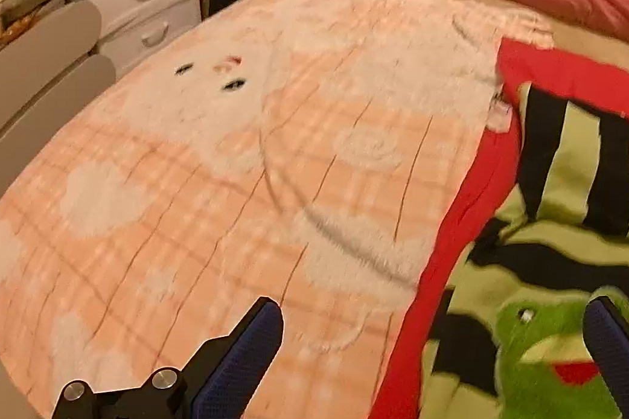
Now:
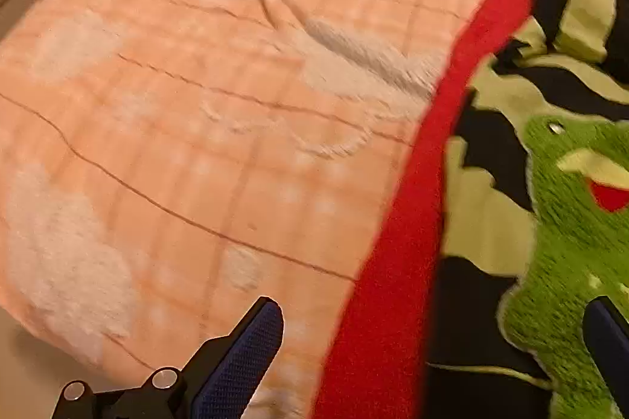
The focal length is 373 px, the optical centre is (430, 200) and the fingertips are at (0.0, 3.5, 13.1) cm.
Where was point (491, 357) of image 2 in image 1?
out of view
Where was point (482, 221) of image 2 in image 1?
[447, 416]
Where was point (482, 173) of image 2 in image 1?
[449, 377]
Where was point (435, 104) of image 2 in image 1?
[418, 300]
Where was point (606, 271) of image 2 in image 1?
out of view
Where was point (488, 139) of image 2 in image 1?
[458, 341]
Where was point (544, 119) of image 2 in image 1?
[516, 308]
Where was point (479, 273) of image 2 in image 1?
out of view
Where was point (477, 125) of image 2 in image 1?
[449, 328]
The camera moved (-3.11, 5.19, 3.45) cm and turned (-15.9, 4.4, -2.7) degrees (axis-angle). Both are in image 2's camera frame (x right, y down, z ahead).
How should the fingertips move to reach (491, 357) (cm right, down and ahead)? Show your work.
Same point in image 1: out of view, so can't triangulate
Depth ≈ 12.8 cm
Right of the camera ≈ 2.3 cm
Down from the camera ≈ 5.8 cm
Offset = (right, down, depth) − fingertips = (2.3, 5.8, 12.8) − (0.0, 3.5, 13.1) = (2.3, 2.3, -0.3) cm
Is that point where the fingertips would close? no
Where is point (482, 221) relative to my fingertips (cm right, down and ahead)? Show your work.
Same point in image 1: (447, 416)
Lens distortion: too large to triangulate
Depth ≈ 15.8 cm
Right of the camera = (x − centre x) × depth / focal length = (482 − 430) × 15.8 / 373 = 2.2 cm
Down from the camera = (y − centre y) × depth / focal length = (221 − 200) × 15.8 / 373 = 0.9 cm
Offset = (right, down, depth) − fingertips = (2.2, 0.9, 15.8) − (0.0, 3.5, 13.1) = (2.2, -2.6, 2.7) cm
Is that point where the fingertips would close? no
